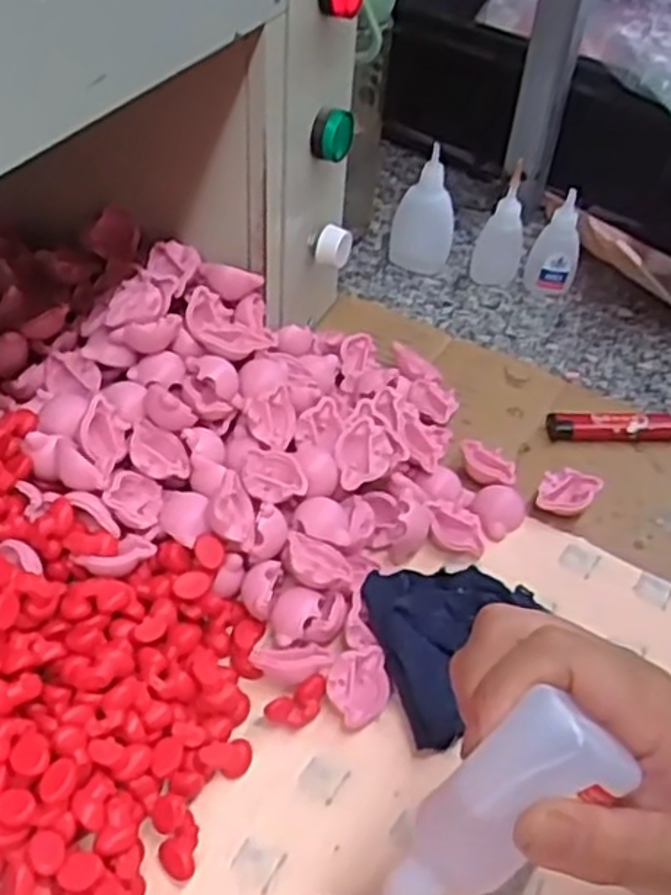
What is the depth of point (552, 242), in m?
0.632
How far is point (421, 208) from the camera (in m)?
0.644
